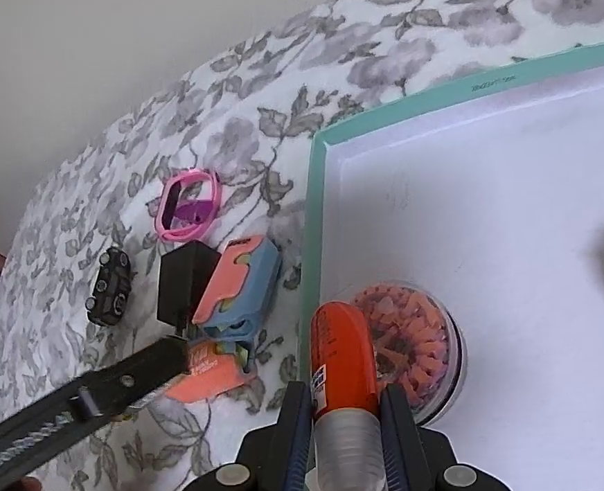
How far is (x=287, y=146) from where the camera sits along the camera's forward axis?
0.328 meters

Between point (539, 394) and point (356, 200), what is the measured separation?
0.509ft

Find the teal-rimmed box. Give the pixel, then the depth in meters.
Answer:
[314, 222], 0.239 meters

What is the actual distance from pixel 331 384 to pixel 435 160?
0.164m

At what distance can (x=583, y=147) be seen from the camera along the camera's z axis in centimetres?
18.6

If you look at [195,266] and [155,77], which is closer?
[195,266]

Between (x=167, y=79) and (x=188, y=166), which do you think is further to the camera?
(x=167, y=79)

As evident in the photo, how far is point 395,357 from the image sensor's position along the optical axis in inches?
6.91

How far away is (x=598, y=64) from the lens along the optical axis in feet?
0.598

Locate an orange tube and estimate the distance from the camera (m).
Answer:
(343, 370), 0.123 m

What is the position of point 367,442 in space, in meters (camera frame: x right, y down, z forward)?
(0.017, 0.053, 0.105)

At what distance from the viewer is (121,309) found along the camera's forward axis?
36.9 cm

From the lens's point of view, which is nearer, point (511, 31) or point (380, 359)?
point (380, 359)

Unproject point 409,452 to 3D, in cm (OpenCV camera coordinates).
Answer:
(2.3, 4.5, 8.3)

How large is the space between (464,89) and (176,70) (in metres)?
0.451

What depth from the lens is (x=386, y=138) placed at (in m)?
0.259

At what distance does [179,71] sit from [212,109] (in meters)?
0.168

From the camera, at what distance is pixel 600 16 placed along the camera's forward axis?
21.2 centimetres

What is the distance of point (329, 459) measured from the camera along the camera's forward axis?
0.104m
